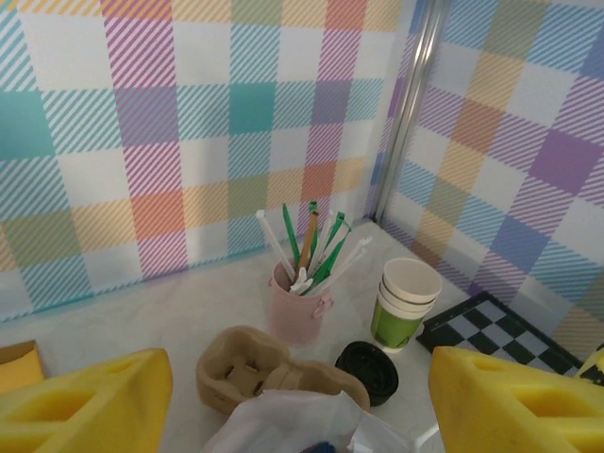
Operator: Which one is closer to the lens, the spot at pixel 448,256 or the loose black lid at 368,370, in this image? Answer in JSON.
Robot: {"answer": "loose black lid at 368,370"}
Operator: Which one is closer to the lens, the spot at pixel 461,314 or the pink straw holder at 297,307, in this image? Answer in JSON.
Robot: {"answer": "pink straw holder at 297,307"}
Operator: Which one is closer to the lens, the spot at pixel 519,413 or the spot at pixel 521,17, in this image? Answer in JSON.
Robot: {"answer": "spot at pixel 519,413"}
Operator: Which one is closer to the lens, the spot at pixel 486,109 or the spot at pixel 259,372, in this image? Answer in JSON.
Robot: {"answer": "spot at pixel 259,372"}
